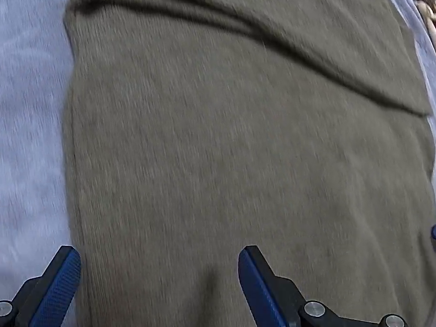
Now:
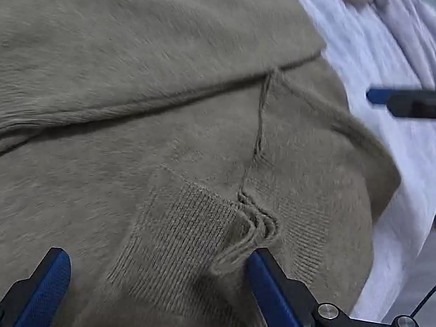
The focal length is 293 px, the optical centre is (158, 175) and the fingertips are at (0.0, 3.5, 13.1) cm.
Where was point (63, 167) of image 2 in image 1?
[267, 66]
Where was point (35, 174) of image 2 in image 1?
[252, 56]
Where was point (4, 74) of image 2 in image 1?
out of view
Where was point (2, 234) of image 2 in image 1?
[214, 76]
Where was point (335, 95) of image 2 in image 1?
[427, 154]
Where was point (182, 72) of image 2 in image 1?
[349, 64]
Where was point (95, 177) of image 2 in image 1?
[284, 88]
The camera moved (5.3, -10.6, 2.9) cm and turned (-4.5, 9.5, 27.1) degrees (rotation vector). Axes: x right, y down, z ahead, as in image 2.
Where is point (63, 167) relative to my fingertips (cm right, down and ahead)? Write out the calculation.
Match in image 1: (267, 66)
Lens distortion: too large to triangulate
Depth by eye ≈ 15.4 cm
Right of the camera ≈ -5.2 cm
Down from the camera ≈ -0.4 cm
From the fingertips = (right, down, depth) − fingertips = (-5.2, -0.4, 15.4) − (0.0, 3.5, 13.1) = (-5.2, -3.9, 2.3) cm
Between the fingers? no
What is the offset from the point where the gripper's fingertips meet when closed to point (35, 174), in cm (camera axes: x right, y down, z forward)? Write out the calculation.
Match in image 1: (252, 56)
Lens distortion: too large to triangulate
Depth by eye ≈ 14.7 cm
Right of the camera ≈ -6.6 cm
Down from the camera ≈ 0.0 cm
From the fingertips = (right, down, depth) − fingertips = (-6.6, 0.0, 14.7) − (0.0, 3.5, 13.1) = (-6.6, -3.5, 1.6) cm
Between the fingers? no
